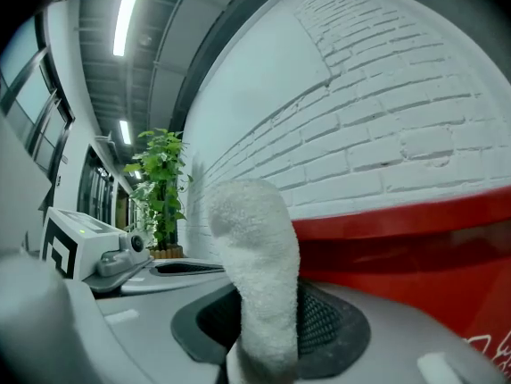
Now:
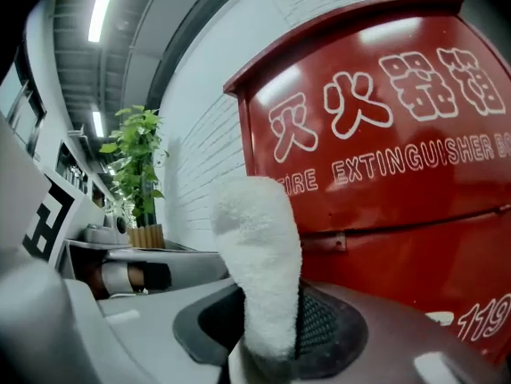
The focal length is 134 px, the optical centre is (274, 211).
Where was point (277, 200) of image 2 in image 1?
moved
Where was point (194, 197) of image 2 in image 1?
hidden
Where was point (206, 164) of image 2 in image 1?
hidden
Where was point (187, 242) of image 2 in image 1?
hidden
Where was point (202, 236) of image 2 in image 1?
hidden
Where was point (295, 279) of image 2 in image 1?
on the gripper
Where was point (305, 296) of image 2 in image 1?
on the gripper
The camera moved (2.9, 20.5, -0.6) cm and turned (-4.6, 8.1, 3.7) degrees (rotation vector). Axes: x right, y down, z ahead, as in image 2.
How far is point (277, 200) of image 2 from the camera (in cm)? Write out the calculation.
Match in image 1: it moved, so can't triangulate
Depth ≈ 7.6 cm
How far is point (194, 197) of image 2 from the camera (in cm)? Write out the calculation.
Match in image 1: hidden, so can't triangulate
Depth ≈ 81.4 cm
